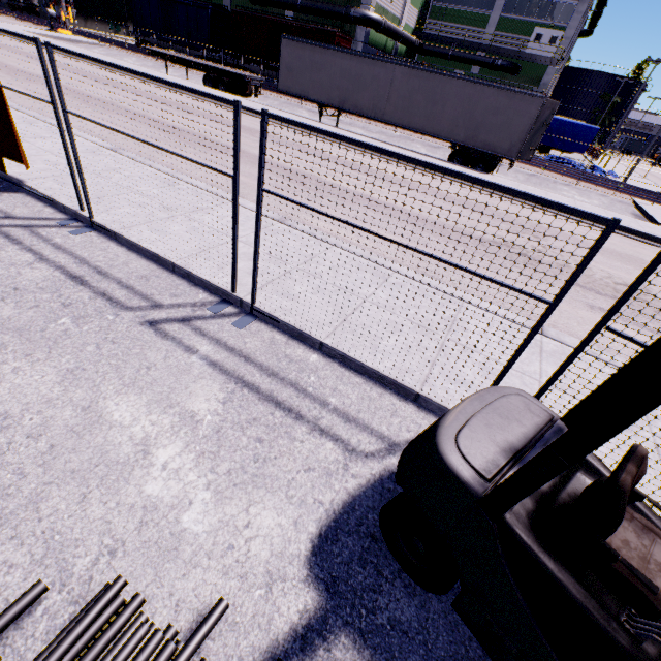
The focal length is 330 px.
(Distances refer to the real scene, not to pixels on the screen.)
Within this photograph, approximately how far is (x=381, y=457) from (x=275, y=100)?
30482mm

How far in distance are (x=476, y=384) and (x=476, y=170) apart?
1628 centimetres

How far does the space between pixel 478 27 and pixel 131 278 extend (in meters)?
51.8

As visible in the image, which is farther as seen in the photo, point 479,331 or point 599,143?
point 599,143

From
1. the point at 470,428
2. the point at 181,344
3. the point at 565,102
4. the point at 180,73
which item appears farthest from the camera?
the point at 565,102

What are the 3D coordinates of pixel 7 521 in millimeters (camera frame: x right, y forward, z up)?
(-2110, 2160, -1245)

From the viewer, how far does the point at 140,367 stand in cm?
333

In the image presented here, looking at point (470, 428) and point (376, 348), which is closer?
point (470, 428)

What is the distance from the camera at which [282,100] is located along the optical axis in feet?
86.2

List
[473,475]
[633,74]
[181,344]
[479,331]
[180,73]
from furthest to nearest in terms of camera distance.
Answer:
[633,74], [180,73], [479,331], [181,344], [473,475]

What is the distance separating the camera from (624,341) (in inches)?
238

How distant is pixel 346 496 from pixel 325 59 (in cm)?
2349

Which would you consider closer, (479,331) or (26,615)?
(26,615)

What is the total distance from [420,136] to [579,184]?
35.5 ft

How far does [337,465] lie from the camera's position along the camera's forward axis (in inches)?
115

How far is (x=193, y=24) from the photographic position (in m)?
32.4

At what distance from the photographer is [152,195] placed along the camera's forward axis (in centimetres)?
634

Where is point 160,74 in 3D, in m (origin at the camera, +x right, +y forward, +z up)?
(-11.46, 22.30, 17.25)

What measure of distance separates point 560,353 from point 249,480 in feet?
15.1

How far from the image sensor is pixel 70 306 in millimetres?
3807

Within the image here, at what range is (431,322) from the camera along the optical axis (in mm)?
4758

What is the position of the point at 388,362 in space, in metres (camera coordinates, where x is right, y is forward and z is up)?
(0.69, 3.91, -0.37)

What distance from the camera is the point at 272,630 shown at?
200cm
